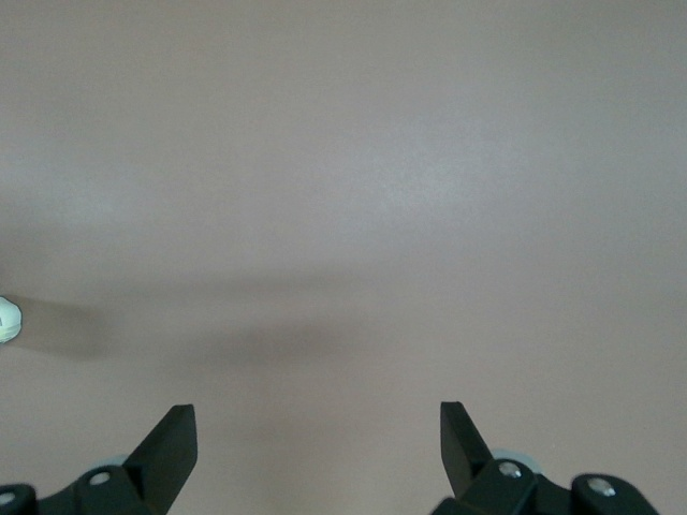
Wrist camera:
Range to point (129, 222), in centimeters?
58.8 cm
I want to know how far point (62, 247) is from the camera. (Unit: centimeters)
59.3 cm
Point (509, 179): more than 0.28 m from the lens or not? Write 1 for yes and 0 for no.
1
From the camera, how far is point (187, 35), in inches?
22.1 in
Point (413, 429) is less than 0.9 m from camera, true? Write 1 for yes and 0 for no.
1
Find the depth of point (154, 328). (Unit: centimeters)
60.2 cm
